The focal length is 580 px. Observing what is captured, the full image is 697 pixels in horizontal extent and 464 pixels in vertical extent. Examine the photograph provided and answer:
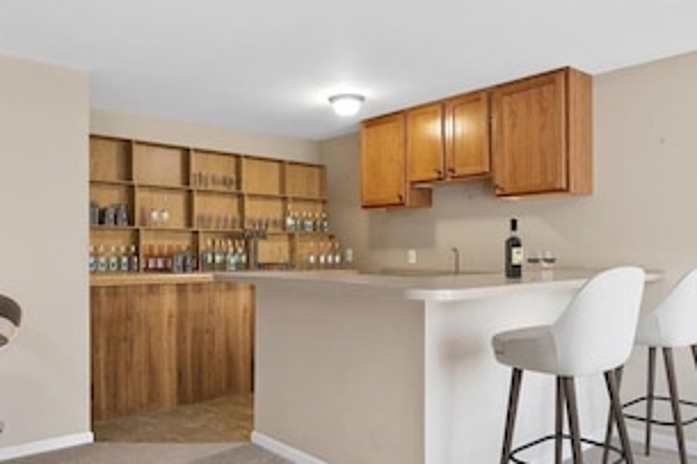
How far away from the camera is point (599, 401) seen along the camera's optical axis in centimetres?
364

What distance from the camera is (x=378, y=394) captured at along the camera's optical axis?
9.34 feet

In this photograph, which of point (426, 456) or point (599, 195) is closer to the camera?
point (426, 456)

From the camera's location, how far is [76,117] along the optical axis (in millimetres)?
3608

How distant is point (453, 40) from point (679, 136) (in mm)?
1480

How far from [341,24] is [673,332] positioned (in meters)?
2.24

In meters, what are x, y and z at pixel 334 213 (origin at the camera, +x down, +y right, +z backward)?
(-0.19, -0.17, -6.21)

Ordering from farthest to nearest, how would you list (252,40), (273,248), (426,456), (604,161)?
1. (273,248)
2. (604,161)
3. (252,40)
4. (426,456)

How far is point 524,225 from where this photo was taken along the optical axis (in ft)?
14.3

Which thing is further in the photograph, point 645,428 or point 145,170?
point 145,170

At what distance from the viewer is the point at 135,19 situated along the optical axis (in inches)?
114

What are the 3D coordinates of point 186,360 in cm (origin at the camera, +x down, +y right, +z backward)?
(106, -136, -470)

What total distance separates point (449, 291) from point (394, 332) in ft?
2.07

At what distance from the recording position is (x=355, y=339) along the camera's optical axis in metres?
2.98

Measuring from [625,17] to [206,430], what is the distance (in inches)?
138

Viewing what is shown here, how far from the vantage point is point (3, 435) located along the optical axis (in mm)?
3256

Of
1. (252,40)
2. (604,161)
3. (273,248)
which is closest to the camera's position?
(252,40)

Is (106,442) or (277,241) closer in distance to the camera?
(106,442)

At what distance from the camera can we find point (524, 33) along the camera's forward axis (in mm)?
3209

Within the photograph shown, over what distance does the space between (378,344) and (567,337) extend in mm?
941

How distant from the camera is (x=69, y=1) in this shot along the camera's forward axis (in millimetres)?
2660

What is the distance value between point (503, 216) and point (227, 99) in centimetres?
233

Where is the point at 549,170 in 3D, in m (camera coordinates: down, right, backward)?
(-0.40, 1.29, -3.87)
